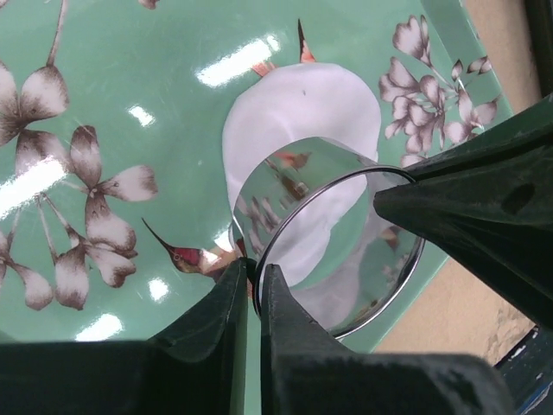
Query: i need the depth for the surface at x=438, y=229
Roughly is fine. Say it as you would aloud.
Result: fourteen centimetres
Query: i need the depth for the surface at x=324, y=226
Roughly is fine. Say it as you would aloud.
Result: nineteen centimetres
Query: i need the depth for the surface at x=76, y=103
Roughly is fine. Say it as you would aloud.
Result: seventeen centimetres
Query: i need the depth for the surface at x=303, y=295
Roughly is fine. Say it as you would aloud.
Result: nineteen centimetres
Query: i need the depth for the surface at x=185, y=129
Roughly is fine. Say it as you would aloud.
Result: nineteen centimetres
Query: i need the depth for the surface at x=322, y=88
Roughly is fine. Say it as you would aloud.
Result: twenty centimetres
